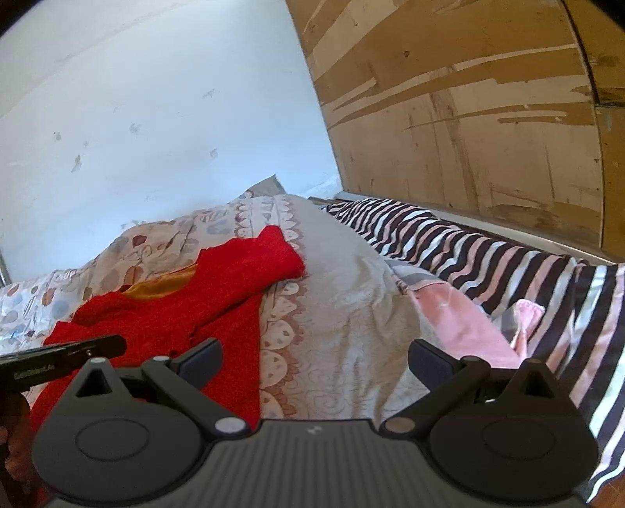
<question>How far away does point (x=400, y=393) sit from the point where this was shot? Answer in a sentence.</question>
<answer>I'd say 16.4cm.</answer>
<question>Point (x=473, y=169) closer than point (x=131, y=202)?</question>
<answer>Yep.</answer>
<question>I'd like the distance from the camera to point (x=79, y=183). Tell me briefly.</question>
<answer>115.4cm, roughly.</answer>
